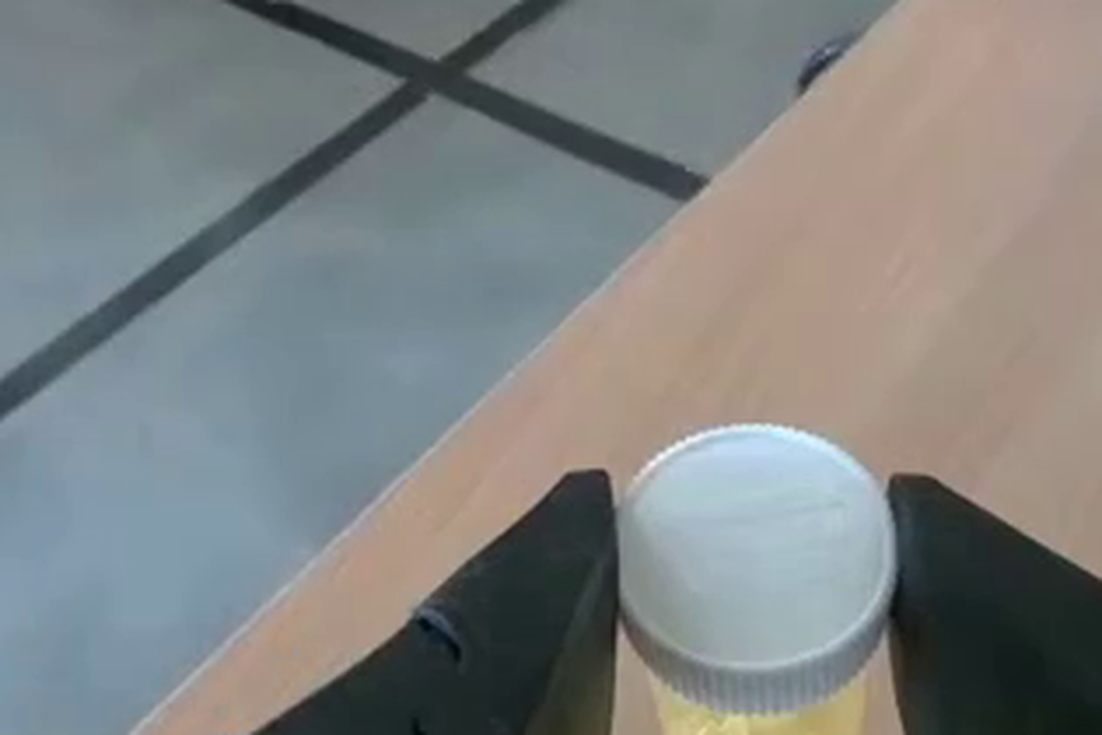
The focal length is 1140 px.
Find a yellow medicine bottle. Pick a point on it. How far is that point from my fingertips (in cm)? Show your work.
Where the fingertips would meet: pixel (770, 533), depth ~ 11.0 cm
Yellow medicine bottle: pixel (753, 512), depth ~ 10.3 cm
Forward = object depth - fingertip depth = 10.3 - 11.0 = -0.7 cm
Right of the fingertips ~ -0.2 cm
Down from the fingertips ~ -0.3 cm
Straight-line distance = sqrt(forward**2 + right**2 + down**2) = sqrt((-0.7)**2 + (-0.2)**2 + (-0.3)**2) = 0.8 cm
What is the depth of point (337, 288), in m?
1.689
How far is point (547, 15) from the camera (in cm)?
215.5
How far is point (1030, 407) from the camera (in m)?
0.193
